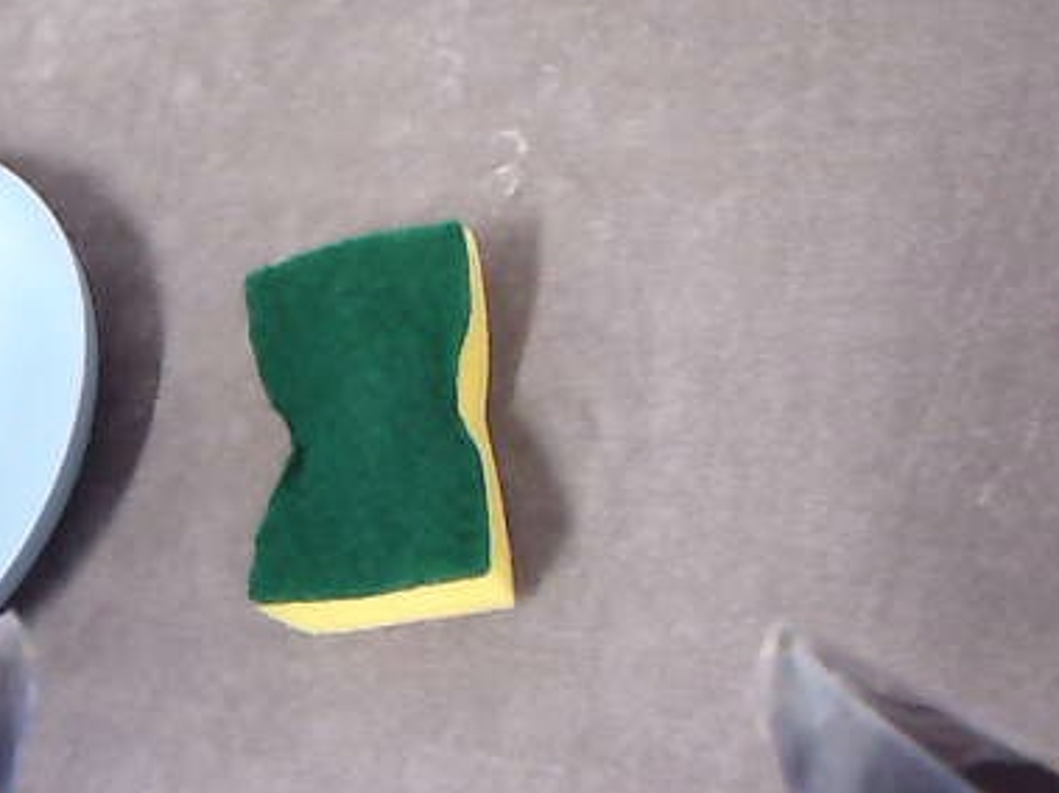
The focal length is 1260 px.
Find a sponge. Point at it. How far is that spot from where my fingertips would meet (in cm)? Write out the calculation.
Where the fingertips would meet: pixel (401, 661), depth ≈ 13.4 cm
Sponge: pixel (384, 526), depth ≈ 31.6 cm
Forward = object depth - fingertip depth = 31.6 - 13.4 = 18.2 cm
Right of the fingertips ≈ -0.4 cm
Down from the fingertips ≈ 0.1 cm
Straight-line distance = sqrt(forward^2 + right^2 + down^2) = sqrt(18.2^2 + (-0.4)^2 + 0.1^2) = 18.2 cm
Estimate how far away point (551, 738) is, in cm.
31.6
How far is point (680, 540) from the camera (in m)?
0.319
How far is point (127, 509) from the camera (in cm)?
39.1
